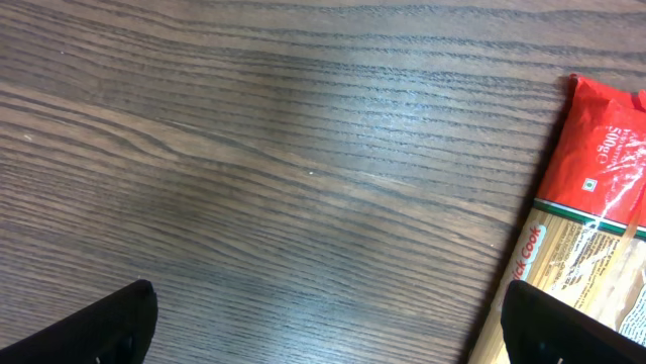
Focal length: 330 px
**Relative to the hand, does the pasta package at column 579, row 252 fall on the left or right? Use a full sentence.**
To line up with the pasta package at column 579, row 252, the gripper must shift right.

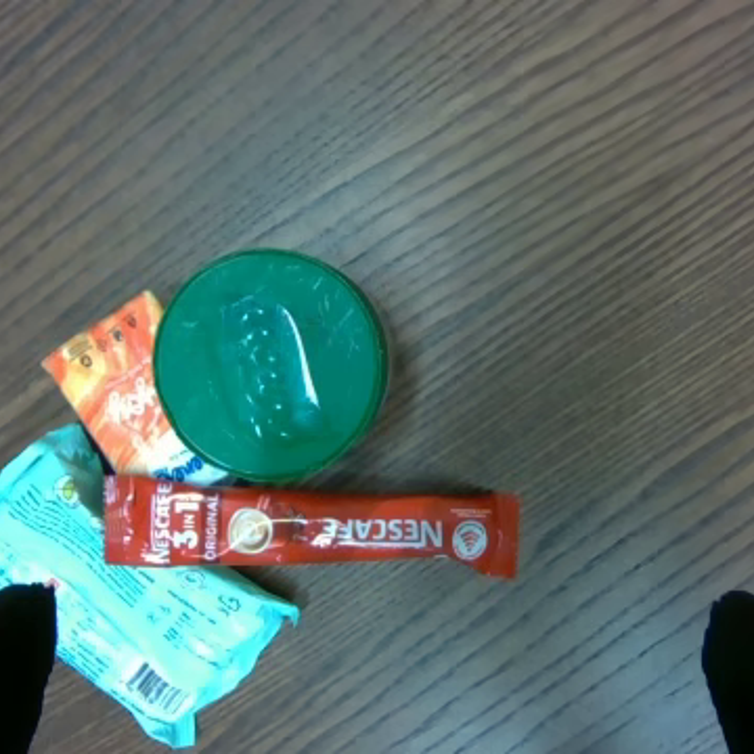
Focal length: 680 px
**Relative to the hand, does the green lid at column 271, row 363 fall on the left or right? Use a full sentence.**
To line up with the green lid at column 271, row 363, the gripper must shift left.

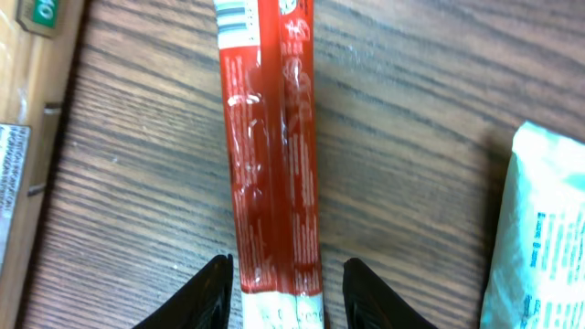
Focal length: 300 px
**Relative to the hand, does the barcode at column 230, row 37 fall on the left or right? Use a full sentence.**
To line up with the barcode at column 230, row 37, the gripper must shift left.

